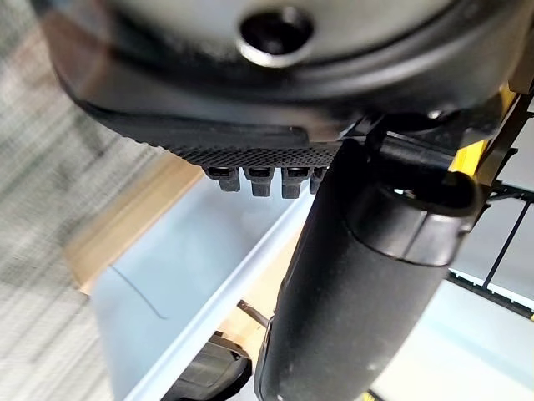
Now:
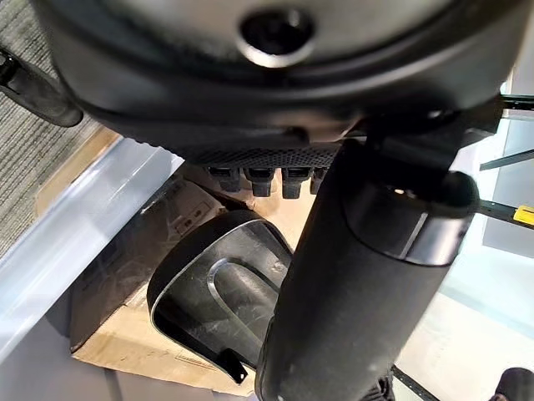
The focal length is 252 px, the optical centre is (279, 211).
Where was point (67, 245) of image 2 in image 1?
[159, 331]
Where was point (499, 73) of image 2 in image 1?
on the gripper
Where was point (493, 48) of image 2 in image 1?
on the gripper
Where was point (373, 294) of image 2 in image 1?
on the gripper
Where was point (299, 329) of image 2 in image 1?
on the gripper
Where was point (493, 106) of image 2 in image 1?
on the gripper
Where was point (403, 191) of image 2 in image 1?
on the gripper
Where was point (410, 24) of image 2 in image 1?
on the gripper
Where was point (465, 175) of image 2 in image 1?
on the gripper
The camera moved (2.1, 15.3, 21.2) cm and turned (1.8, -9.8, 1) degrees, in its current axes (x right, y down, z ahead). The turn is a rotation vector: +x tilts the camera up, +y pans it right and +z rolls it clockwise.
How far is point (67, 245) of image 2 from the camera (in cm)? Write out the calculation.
Same point in image 1: (159, 331)
Lens distortion: small
Corrected for the turn = (159, 331) rotated by (-1.8, 9.8, -1) degrees = (209, 335)
Disparity in x = 209 − 67 = 142 px
Pixels from centre = 209 − 279 = -70 px
Depth = (focal length × move right − pixels from centre × move ahead) ÷ disparity = (252 × 2.1 − (-70) × 21.2) ÷ 142 = (529.2 − (-1484)) ÷ 142 = 2013.2 ÷ 142 = 14.2 cm
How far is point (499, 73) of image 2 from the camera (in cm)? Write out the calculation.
Same point in image 1: it moves with the camera, so can't triangulate
Estimated depth ≈ 4.6 cm
